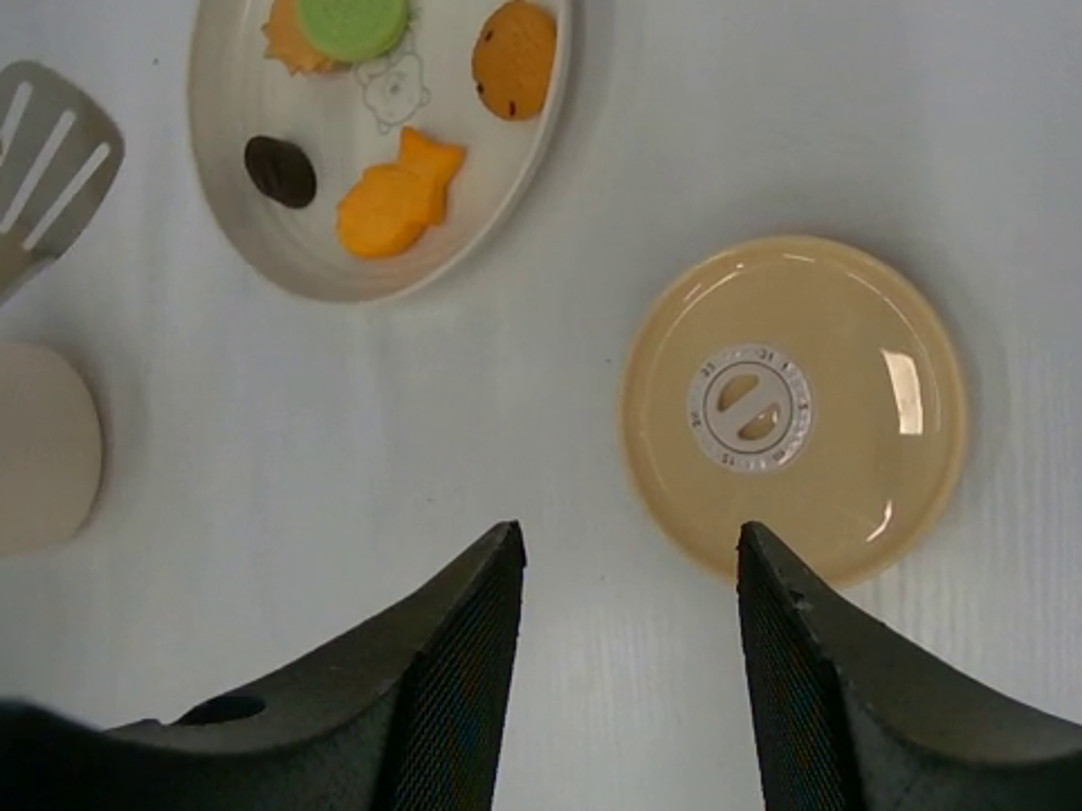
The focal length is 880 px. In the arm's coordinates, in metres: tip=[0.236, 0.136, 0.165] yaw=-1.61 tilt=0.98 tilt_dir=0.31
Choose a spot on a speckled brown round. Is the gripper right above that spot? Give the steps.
Speckled brown round: at (515, 57)
Going straight down, the gripper lands at: (839, 490)
Error right in the picture ≈ -0.119 m
Error up in the picture ≈ 0.157 m
Picture right, in the arm's axes = (cos(yaw), sin(yaw)) = (cos(-1.61), sin(-1.61)) = (-0.039, -0.999)
Picture up, in the arm's axes = (-sin(yaw), cos(yaw)) = (0.999, -0.039)
Move = error right × picture right + error up × picture up = -0.119 × (-0.039, -0.999) + 0.157 × (0.999, -0.039) = (0.161, 0.113) m
Target = tip + move = (0.236, 0.136) + (0.161, 0.113) = (0.397, 0.249) m
Length of the move = √(0.161² + 0.113²) = 0.197 m
Lined up (within 0.02 m)? 0.197 ≥ 0.02, so no
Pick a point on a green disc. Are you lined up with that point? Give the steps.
Green disc: at (355, 7)
Going straight down, the gripper lands at: (839, 490)
Error right in the picture ≈ -0.189 m
Error up in the picture ≈ 0.187 m
Picture right, in the arm's axes = (cos(yaw), sin(yaw)) = (cos(-1.61), sin(-1.61)) = (-0.039, -0.999)
Picture up, in the arm's axes = (-sin(yaw), cos(yaw)) = (0.999, -0.039)
Move = error right × picture right + error up × picture up = -0.189 × (-0.039, -0.999) + 0.187 × (0.999, -0.039) = (0.194, 0.182) m
Target = tip + move = (0.236, 0.136) + (0.194, 0.182) = (0.430, 0.318) m
Length of the move = √(0.194² + 0.182²) = 0.266 m
Lined up (within 0.02 m)? 0.266 ≥ 0.02, so no
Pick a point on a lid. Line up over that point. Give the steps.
Lid: at (793, 407)
Going straight down, the gripper lands at: (839, 490)
Error right in the picture ≈ -0.014 m
Error up in the picture ≈ 0.025 m
Picture right, in the arm's axes = (cos(yaw), sin(yaw)) = (cos(-1.61), sin(-1.61)) = (-0.039, -0.999)
Picture up, in the arm's axes = (-sin(yaw), cos(yaw)) = (0.999, -0.039)
Move = error right × picture right + error up × picture up = -0.014 × (-0.039, -0.999) + 0.025 × (0.999, -0.039) = (0.026, 0.013) m
Target = tip + move = (0.236, 0.136) + (0.026, 0.013) = (0.262, 0.149) m
Length of the move = √(0.026² + 0.013²) = 0.029 m
Lined up already (within 0.02 m)? 0.029 ≥ 0.02, so no
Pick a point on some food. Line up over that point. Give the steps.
Food: at (398, 196)
Going straight down, the gripper lands at: (839, 490)
Error right in the picture ≈ -0.171 m
Error up in the picture ≈ 0.109 m
Picture right, in the arm's axes = (cos(yaw), sin(yaw)) = (cos(-1.61), sin(-1.61)) = (-0.039, -0.999)
Picture up, in the arm's axes = (-sin(yaw), cos(yaw)) = (0.999, -0.039)
Move = error right × picture right + error up × picture up = -0.171 × (-0.039, -0.999) + 0.109 × (0.999, -0.039) = (0.116, 0.167) m
Target = tip + move = (0.236, 0.136) + (0.116, 0.167) = (0.352, 0.303) m
Length of the move = √(0.116² + 0.167²) = 0.203 m
Lined up already (within 0.02 m)? 0.203 ≥ 0.02, so no
